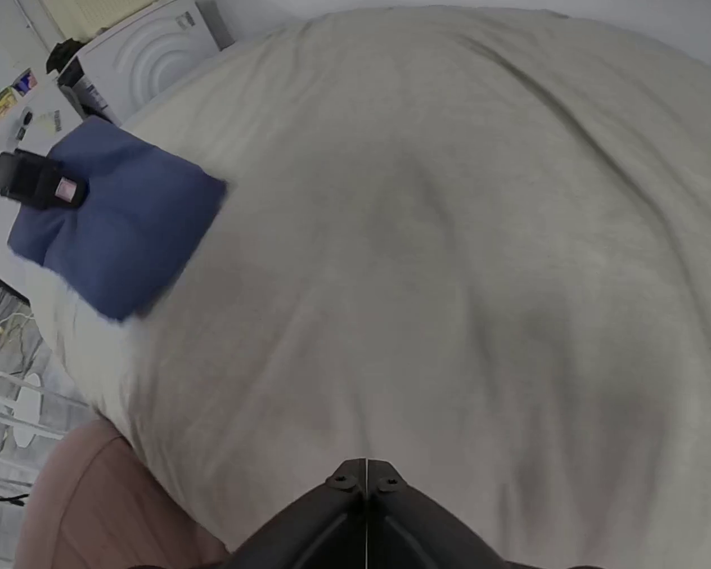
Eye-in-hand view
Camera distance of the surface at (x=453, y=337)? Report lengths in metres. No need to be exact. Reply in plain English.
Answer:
I'd say 0.17 meters.
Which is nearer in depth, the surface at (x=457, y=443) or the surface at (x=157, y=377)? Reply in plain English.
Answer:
The closer one is the surface at (x=457, y=443).
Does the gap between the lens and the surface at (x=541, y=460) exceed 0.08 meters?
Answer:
Yep
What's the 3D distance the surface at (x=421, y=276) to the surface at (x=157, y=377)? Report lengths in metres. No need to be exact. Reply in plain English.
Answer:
~0.22 meters
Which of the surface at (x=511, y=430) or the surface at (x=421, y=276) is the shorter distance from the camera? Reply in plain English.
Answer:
That's the surface at (x=511, y=430).
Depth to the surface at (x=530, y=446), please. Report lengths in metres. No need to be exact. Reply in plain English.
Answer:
The depth is 0.13 meters.
